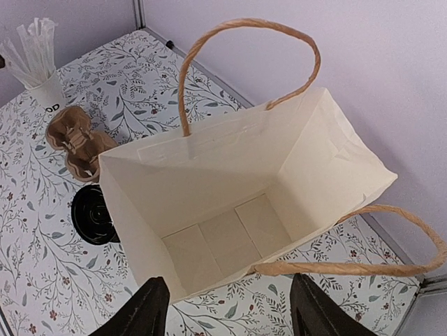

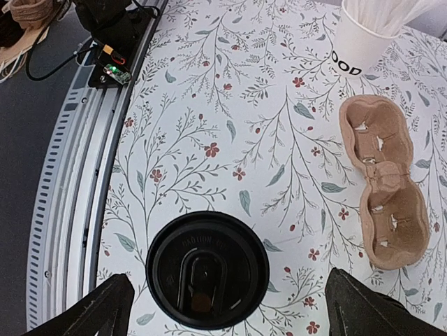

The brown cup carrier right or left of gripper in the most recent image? right
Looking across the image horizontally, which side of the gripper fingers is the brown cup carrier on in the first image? left
